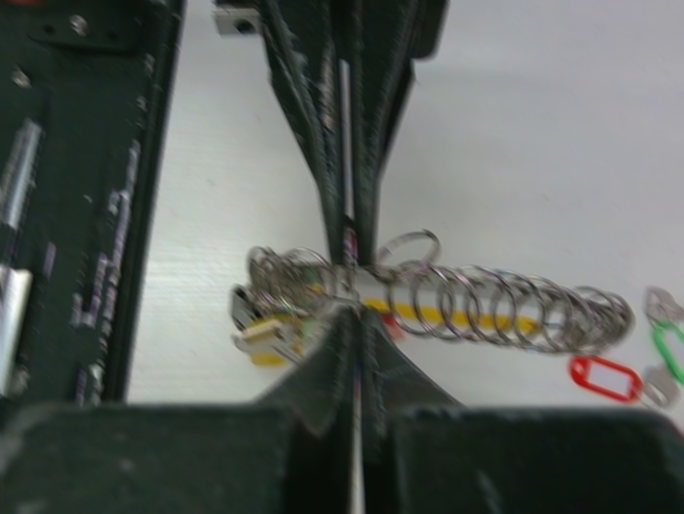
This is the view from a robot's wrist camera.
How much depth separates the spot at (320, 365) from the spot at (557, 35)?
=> 29.9 cm
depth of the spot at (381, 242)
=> 32.2 cm
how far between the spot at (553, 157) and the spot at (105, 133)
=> 31.2 cm
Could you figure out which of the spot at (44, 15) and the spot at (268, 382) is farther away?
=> the spot at (44, 15)
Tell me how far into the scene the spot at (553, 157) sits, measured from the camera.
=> 35.7 cm
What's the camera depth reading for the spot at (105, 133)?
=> 32.2 cm
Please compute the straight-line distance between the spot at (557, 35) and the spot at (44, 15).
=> 38.3 cm
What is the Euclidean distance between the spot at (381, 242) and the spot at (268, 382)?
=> 11.3 cm
